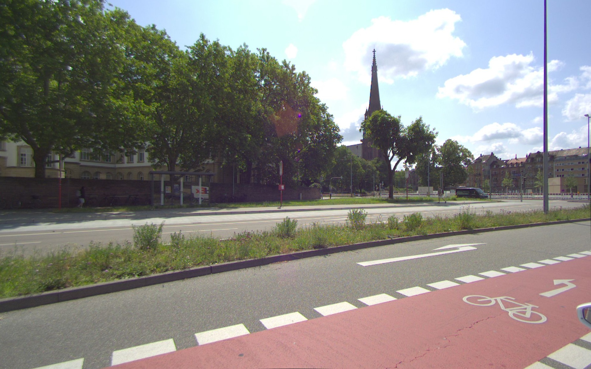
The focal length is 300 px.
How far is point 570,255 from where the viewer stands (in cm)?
670

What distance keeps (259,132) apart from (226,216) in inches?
734

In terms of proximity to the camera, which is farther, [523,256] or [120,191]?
[120,191]

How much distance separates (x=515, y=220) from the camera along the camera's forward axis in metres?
12.4

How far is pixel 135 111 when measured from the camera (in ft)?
68.7

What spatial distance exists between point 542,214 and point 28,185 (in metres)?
31.8

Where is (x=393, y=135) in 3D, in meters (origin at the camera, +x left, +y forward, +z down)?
(-12.05, 38.11, -6.25)

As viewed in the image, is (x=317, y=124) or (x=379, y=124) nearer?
(x=379, y=124)

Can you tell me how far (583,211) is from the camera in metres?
16.0

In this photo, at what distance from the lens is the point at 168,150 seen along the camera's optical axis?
32551 millimetres

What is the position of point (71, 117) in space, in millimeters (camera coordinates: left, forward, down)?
(15063, 20155, -4454)

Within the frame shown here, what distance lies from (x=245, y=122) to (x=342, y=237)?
2791 cm

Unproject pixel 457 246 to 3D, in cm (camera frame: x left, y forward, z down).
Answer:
(-401, 760, 144)

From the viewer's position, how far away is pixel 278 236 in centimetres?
768

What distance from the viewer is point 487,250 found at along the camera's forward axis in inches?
282

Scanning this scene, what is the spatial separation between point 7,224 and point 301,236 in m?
14.2

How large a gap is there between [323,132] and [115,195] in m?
32.3

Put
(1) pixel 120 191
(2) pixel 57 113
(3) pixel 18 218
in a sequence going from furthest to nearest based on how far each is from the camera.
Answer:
(1) pixel 120 191, (2) pixel 57 113, (3) pixel 18 218

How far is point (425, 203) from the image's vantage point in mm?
29396

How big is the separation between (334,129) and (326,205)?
2912 cm

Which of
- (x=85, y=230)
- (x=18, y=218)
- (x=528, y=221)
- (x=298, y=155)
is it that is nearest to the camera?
(x=85, y=230)

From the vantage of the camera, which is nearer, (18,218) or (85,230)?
(85,230)

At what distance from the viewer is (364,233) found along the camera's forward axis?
25.8 feet
